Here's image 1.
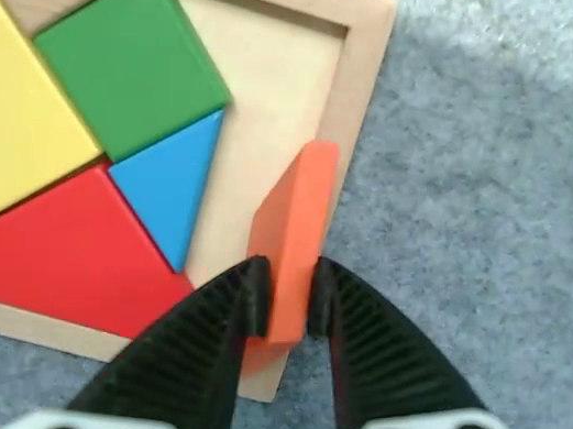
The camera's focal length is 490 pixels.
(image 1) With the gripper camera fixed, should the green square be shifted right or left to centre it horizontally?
Right

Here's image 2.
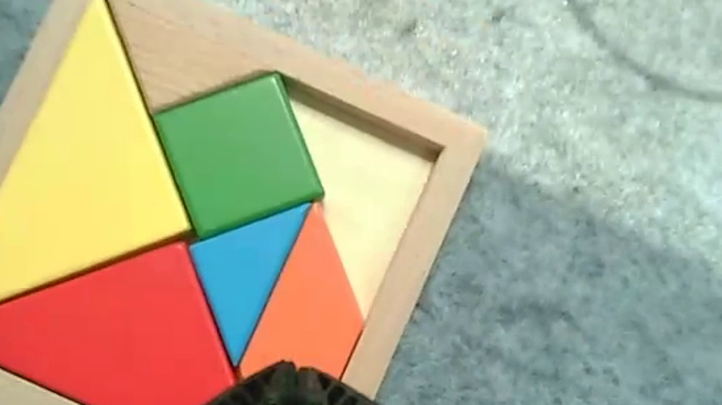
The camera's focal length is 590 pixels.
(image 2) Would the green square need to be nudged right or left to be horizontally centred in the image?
Right

